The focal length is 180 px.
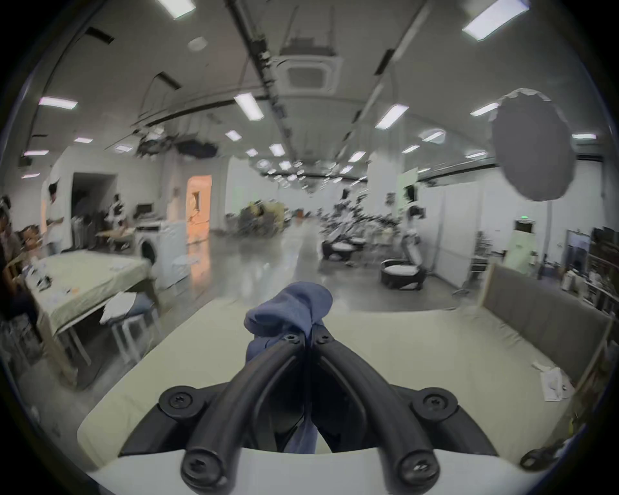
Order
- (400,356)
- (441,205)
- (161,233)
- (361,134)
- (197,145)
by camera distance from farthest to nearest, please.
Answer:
(361,134) > (197,145) > (441,205) > (161,233) > (400,356)

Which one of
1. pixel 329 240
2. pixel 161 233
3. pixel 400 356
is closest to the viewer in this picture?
pixel 400 356

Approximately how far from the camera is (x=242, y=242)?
222.32 inches

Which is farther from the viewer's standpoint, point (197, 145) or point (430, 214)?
point (197, 145)

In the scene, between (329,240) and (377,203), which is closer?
(329,240)

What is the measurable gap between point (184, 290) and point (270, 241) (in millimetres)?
4050

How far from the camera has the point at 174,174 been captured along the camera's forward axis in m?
5.749

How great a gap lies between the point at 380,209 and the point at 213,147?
675.2cm

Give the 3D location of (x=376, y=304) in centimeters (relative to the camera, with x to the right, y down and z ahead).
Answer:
(84.2, 71.5, 215.3)

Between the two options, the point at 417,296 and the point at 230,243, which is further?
the point at 230,243

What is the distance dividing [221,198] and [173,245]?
5.203 m

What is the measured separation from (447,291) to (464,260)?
59.7cm

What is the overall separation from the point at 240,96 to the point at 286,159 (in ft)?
17.136

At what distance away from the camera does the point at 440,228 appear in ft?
9.964

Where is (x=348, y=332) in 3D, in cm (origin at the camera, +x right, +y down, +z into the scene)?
(19.1, 42.2, 84.2)

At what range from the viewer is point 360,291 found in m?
2.532

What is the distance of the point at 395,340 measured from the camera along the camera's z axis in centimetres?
76.4

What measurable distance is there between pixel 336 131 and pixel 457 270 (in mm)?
7389

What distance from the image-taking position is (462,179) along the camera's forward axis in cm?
690.4

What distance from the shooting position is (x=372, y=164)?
573.5 cm

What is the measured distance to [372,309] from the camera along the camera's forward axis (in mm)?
2035

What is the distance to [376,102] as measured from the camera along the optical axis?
4907 millimetres

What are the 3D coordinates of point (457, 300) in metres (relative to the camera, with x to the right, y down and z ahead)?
(2.228, 0.788, 2.103)
